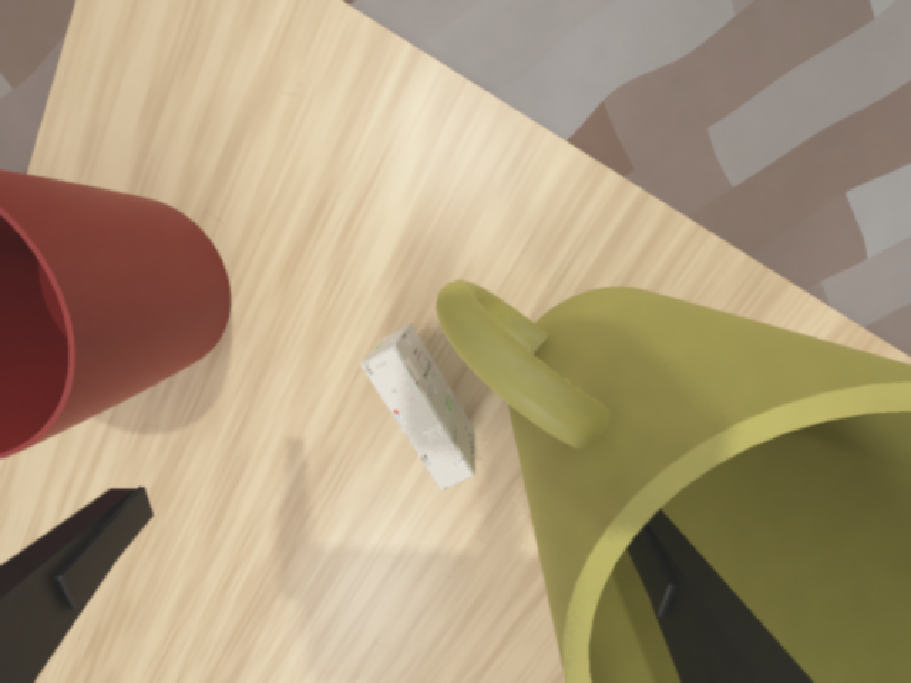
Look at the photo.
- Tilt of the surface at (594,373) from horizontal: 90°
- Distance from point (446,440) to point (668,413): 8.6 centimetres
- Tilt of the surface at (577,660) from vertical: 90°
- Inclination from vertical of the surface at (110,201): 3°
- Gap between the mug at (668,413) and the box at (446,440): 1.6 centimetres
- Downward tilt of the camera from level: 76°
